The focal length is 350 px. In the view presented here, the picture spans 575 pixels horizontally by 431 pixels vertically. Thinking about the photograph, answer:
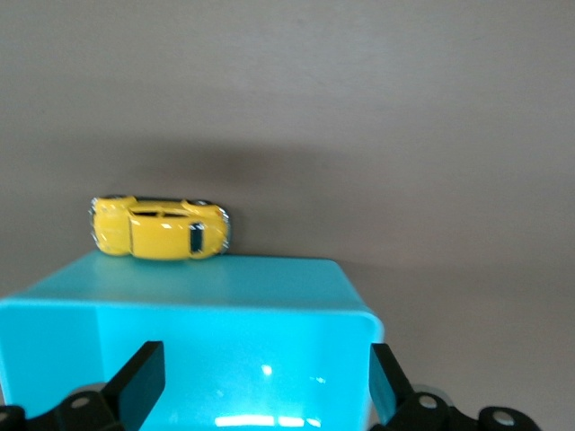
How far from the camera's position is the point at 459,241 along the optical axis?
0.316 m

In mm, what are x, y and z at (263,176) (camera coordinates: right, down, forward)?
(-22, -36, 289)

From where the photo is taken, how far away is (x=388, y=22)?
258 mm

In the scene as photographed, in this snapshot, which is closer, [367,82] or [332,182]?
[367,82]

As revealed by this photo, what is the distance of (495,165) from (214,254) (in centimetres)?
25.5

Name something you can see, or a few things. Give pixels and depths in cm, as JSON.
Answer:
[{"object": "car", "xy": [160, 228], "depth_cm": 26.3}]

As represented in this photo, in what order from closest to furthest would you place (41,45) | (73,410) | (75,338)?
(73,410) < (41,45) < (75,338)

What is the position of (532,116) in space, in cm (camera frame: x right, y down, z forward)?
(20.0, -8.5, 28.5)

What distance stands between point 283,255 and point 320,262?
33mm

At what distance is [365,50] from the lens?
0.863ft

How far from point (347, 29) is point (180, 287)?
8.80 inches

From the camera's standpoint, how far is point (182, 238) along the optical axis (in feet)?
0.879

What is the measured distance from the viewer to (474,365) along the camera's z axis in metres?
0.361

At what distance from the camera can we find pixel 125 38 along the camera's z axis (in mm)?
252

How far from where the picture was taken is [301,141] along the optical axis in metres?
0.282

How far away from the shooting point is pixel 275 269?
11.14 inches

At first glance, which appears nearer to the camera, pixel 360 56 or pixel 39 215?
pixel 360 56

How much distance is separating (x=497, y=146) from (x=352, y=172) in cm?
12.4
